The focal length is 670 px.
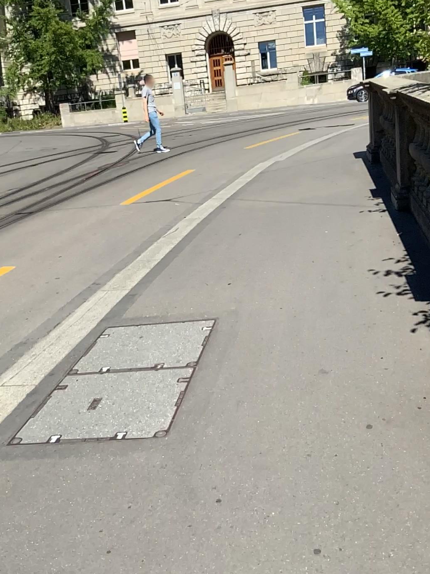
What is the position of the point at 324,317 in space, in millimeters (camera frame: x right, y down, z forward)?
(611, 173, 3738)

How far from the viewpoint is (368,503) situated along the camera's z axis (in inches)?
84.7

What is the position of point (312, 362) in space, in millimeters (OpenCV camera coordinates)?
(466, 359, 3222)

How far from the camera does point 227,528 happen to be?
83.7 inches

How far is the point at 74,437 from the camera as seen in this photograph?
287 centimetres

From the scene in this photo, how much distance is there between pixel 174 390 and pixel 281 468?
88cm

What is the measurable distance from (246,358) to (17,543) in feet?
4.94

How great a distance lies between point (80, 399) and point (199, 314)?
42.2 inches

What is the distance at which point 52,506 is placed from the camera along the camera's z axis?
7.79 feet

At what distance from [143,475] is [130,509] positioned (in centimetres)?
21

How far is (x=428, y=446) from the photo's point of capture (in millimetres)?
2412

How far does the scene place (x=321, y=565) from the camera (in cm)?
191

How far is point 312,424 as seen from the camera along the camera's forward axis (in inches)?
105

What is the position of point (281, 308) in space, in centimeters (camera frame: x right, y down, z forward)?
(39, 13, 396)

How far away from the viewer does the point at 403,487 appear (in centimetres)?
220

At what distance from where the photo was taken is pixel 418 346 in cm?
324
